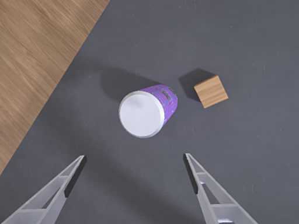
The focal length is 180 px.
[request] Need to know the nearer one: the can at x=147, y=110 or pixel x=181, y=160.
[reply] can at x=147, y=110
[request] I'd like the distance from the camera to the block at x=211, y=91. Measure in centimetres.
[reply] 27.9
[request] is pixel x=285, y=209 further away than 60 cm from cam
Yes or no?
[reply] no
